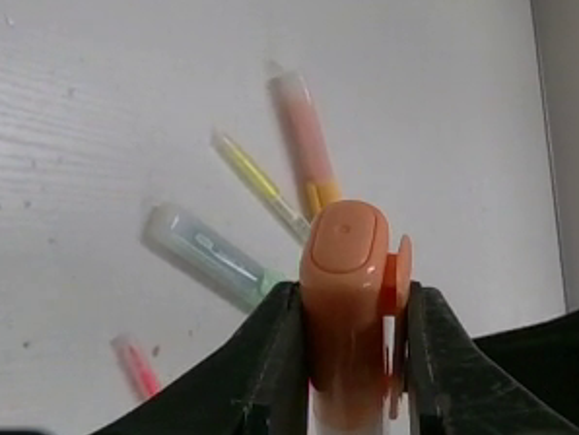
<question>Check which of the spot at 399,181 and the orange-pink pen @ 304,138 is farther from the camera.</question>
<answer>The spot at 399,181.</answer>
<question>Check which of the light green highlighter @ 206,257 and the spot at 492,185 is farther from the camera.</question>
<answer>The spot at 492,185.</answer>
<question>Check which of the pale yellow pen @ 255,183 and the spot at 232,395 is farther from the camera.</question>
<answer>The pale yellow pen @ 255,183.</answer>
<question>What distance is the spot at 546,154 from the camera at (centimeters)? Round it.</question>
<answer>About 85 cm.</answer>
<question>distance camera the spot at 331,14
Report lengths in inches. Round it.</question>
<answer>About 22 in.</answer>
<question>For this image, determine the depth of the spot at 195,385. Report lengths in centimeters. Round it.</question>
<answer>About 10 cm.</answer>
